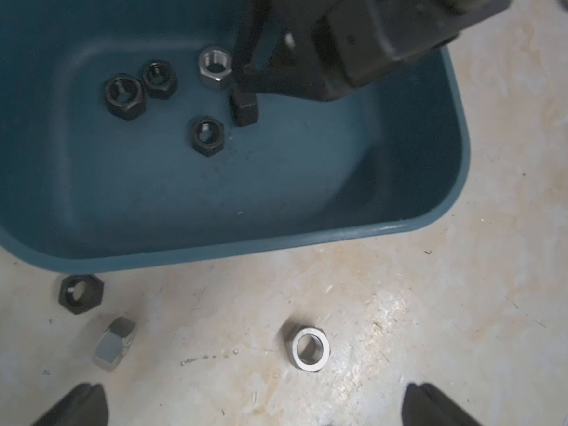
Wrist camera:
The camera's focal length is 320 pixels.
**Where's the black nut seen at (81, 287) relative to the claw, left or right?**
Left.

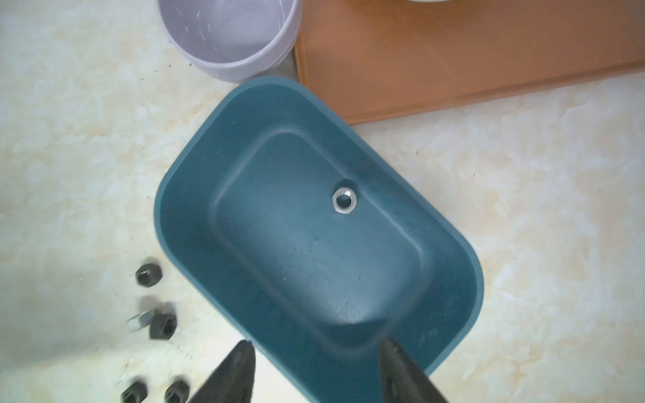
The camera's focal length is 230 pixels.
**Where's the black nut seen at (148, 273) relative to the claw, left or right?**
Left.

